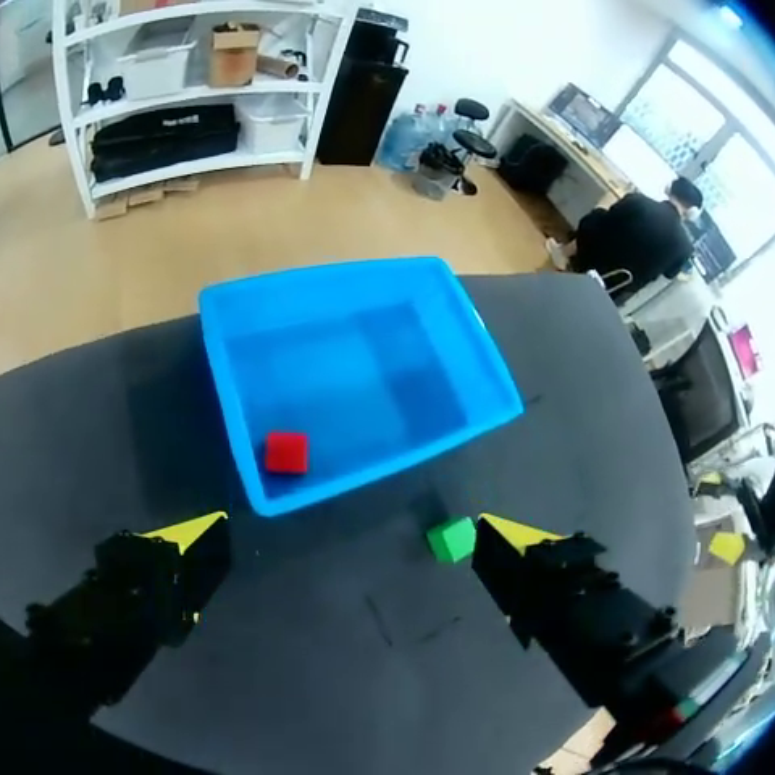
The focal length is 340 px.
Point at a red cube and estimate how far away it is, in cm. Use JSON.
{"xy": [286, 452], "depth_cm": 23.6}
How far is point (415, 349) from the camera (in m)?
0.34
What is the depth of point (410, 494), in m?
0.28
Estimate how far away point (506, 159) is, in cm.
197.8
